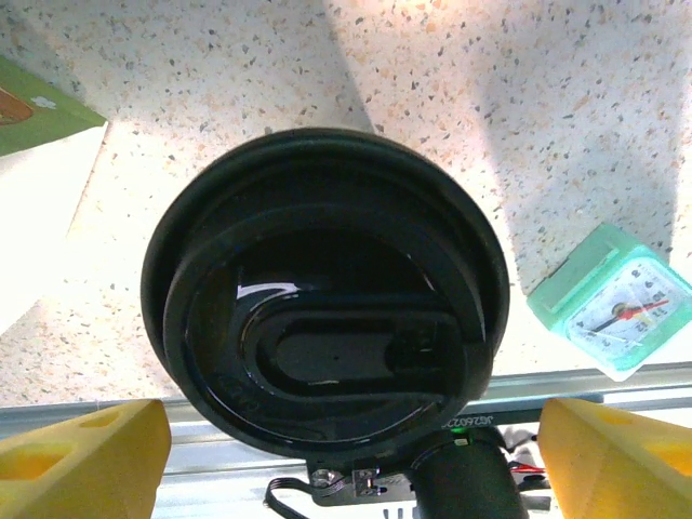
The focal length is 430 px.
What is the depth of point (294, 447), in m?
0.109
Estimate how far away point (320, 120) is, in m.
0.189
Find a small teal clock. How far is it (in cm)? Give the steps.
Pixel: (613, 300)
Endpoints: (569, 256), (658, 347)
Size in the image = sqrt((658 - 569)**2 + (347 - 256)**2) = 127 px
Physical size ~ 6.5 cm
Distance = focal length * physical size / size in the image = 430 * 6.5 / 127 = 22.0 cm
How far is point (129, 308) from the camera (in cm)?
22.9
